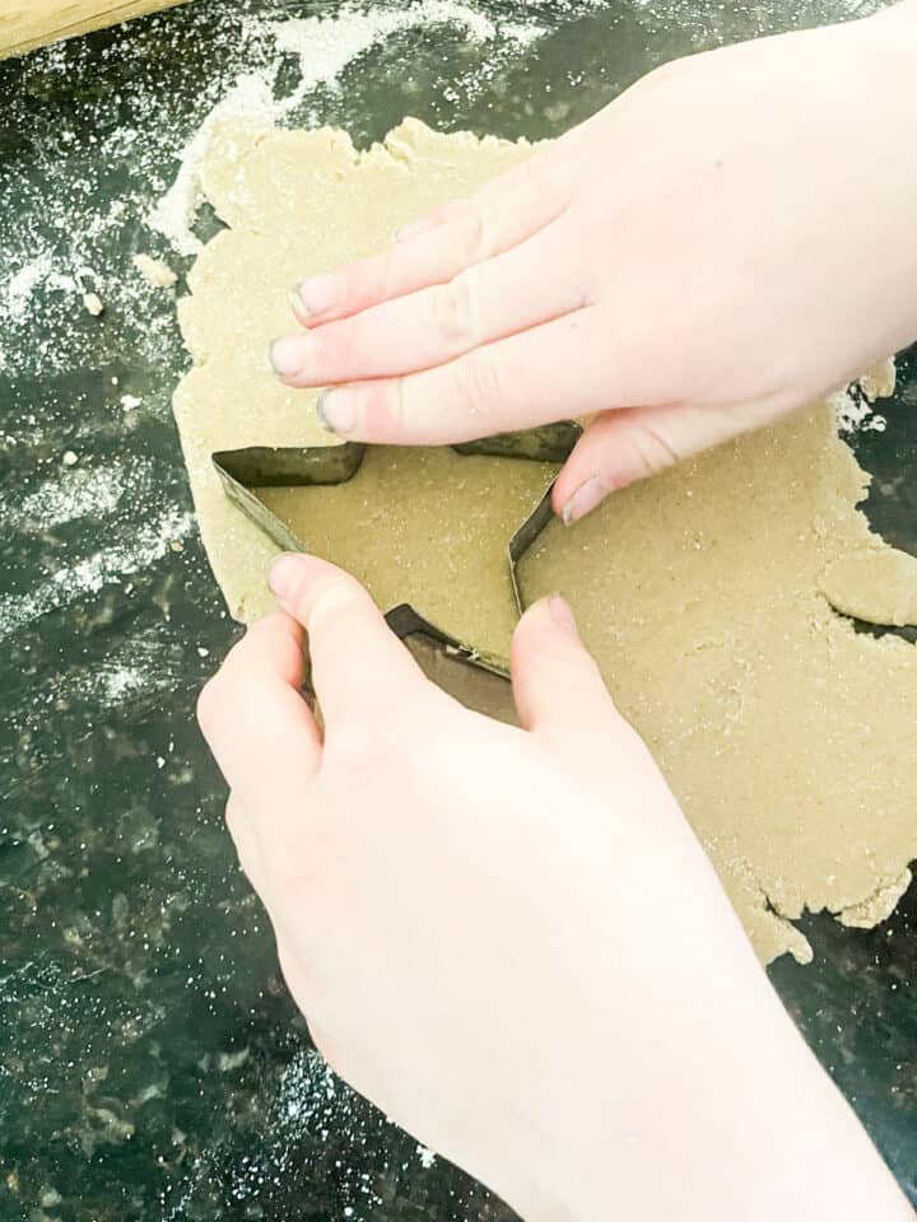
range offset the metal cookie cutter at 404,618 behind pixel 492,900	5.7 centimeters
distance pixel 734,612 to the metal cookie cutter at 404,618	7.5 centimeters
depth to pixel 734,612	35.8 centimeters
range to pixel 694,225	32.0 centimeters
pixel 492,900 to pixel 414,878 dist	1.4 centimeters
